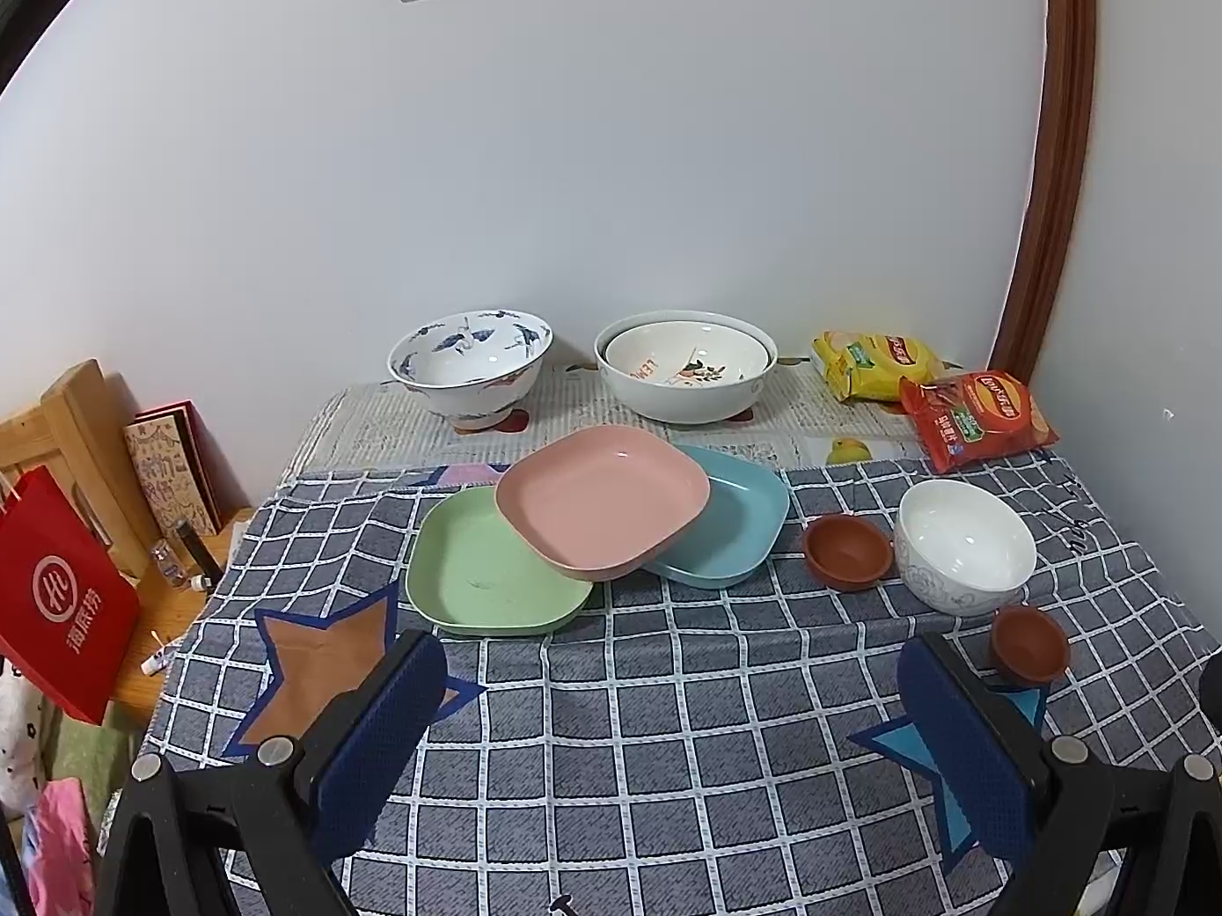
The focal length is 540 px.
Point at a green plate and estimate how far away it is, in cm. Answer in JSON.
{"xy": [474, 577], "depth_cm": 39.2}
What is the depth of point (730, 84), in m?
0.489
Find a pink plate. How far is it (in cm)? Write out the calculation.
Position in the image: (602, 498)
Opposite edges: (535, 552), (663, 440)
Size in pixels = √((663 − 535)² + (552 − 440)²) = 170 px
Actual size ≈ 13.5 cm
Distance = focal length × actual size ÷ size in pixels = 540 × 13.5 ÷ 170 = 42.9 cm
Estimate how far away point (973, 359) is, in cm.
75.8
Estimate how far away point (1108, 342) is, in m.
0.541
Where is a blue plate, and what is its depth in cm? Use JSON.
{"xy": [728, 542], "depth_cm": 43.3}
